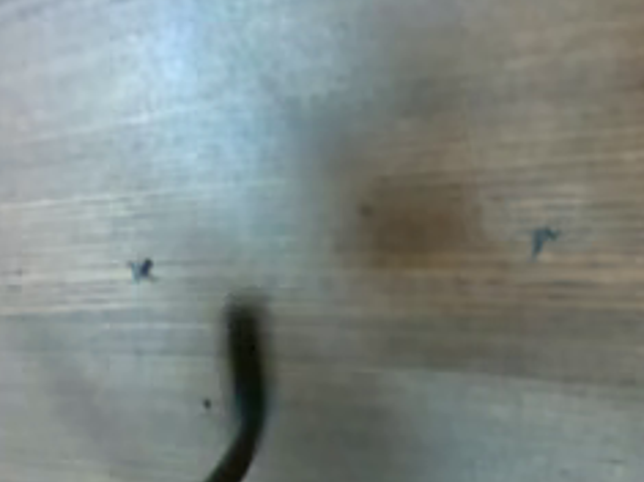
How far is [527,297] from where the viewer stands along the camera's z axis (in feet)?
0.73

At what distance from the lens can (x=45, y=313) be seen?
1.111 feet

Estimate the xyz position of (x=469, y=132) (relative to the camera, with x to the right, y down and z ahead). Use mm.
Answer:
(39, -28, 233)

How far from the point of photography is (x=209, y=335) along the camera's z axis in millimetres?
290

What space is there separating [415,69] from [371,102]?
0.02 meters

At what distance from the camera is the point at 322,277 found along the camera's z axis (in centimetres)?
26.3

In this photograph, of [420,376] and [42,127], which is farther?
[42,127]

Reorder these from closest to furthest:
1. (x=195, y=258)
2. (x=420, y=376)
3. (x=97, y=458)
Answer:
(x=420, y=376)
(x=195, y=258)
(x=97, y=458)

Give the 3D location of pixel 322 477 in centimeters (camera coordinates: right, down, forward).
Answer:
(0.0, 7.2, 26.5)

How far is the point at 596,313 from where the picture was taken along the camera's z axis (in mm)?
213

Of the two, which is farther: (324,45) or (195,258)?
(195,258)

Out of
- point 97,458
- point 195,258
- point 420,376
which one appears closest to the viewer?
point 420,376

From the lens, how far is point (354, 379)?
25.7 centimetres

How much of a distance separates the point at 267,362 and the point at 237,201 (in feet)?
0.17

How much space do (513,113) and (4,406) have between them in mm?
234

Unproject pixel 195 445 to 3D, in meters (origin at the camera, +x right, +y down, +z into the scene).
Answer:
(-0.040, 0.068, 0.296)

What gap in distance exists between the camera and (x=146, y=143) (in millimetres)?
304

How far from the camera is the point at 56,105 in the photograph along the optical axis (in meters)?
0.33

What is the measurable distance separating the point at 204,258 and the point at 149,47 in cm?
7.0

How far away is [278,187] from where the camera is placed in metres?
0.27

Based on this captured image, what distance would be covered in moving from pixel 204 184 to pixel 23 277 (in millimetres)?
97

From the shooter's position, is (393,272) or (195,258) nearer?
(393,272)

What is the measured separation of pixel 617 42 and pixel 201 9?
5.26 inches
